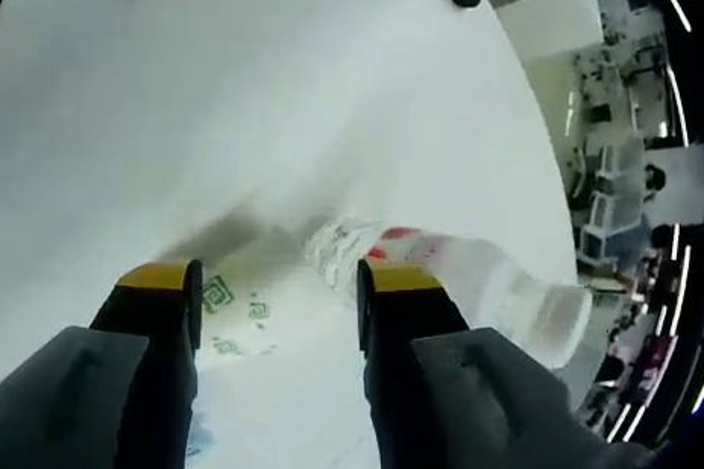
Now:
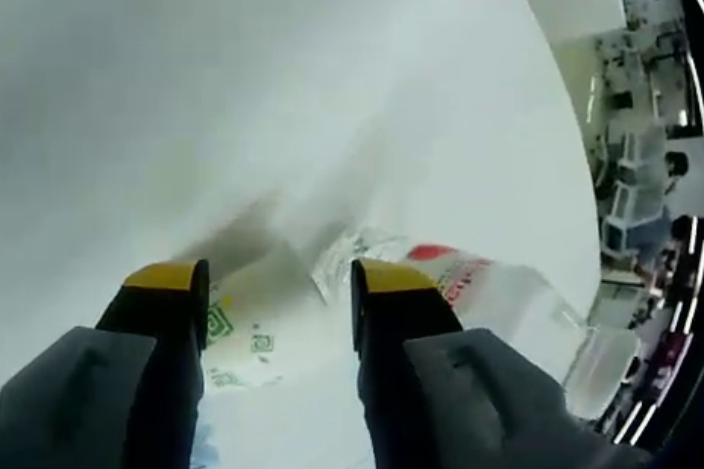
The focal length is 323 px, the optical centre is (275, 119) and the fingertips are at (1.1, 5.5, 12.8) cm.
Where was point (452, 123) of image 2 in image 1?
[426, 130]
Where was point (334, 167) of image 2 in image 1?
[317, 165]
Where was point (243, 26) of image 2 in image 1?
[237, 39]
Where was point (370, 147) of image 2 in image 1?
[351, 149]
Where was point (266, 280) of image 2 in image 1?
[261, 256]
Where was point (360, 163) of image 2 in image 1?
[342, 162]
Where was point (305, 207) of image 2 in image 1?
[290, 201]
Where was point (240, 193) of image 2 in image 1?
[228, 190]
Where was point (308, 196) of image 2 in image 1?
[293, 191]
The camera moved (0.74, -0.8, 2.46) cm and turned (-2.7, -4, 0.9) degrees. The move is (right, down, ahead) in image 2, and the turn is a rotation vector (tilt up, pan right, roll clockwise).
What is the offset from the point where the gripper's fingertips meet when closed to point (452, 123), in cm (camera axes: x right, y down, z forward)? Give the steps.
Match in image 1: (426, 130)
Lens distortion: too large to triangulate
Estimated depth ≈ 24.2 cm
Right of the camera ≈ 14.8 cm
Down from the camera ≈ 0.3 cm
Offset = (right, down, depth) - fingertips = (14.8, 0.3, 24.2) - (1.1, 5.5, 12.8) = (13.7, -5.2, 11.4) cm
Between the fingers? no
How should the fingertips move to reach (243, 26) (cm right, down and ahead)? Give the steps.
Match in image 1: (237, 39)
Lens distortion: small
Corrected for the turn = (237, 39) rotated by (2.7, 4, -0.9) degrees = (258, 24)
Parallax in x = 258 - 243 = 15 px
Pixels from centre = 258 - 275 = -17 px
Depth = (focal length × move right - pixels from centre × move ahead) / parallax = (323 × 0.74 - (-17) × 2.46) / 15 = (239.02 - (-41.82)) / 15 = 280.84 / 15 = 18.7 cm
Right of the camera ≈ -1.9 cm
Down from the camera ≈ -5.6 cm
Offset = (right, down, depth) - fingertips = (-1.9, -5.6, 18.7) - (1.1, 5.5, 12.8) = (-3.0, -11.1, 5.9) cm
Between the fingers? no
